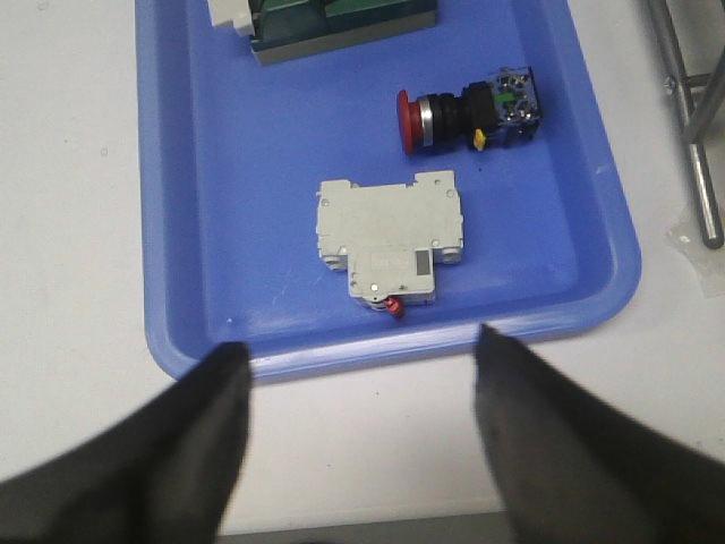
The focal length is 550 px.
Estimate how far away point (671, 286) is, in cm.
30.0
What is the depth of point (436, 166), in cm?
33.3
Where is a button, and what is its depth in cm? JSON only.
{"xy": [465, 113], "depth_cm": 31.2}
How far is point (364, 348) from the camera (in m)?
0.284
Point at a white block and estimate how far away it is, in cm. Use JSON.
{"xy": [391, 238], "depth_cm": 28.9}
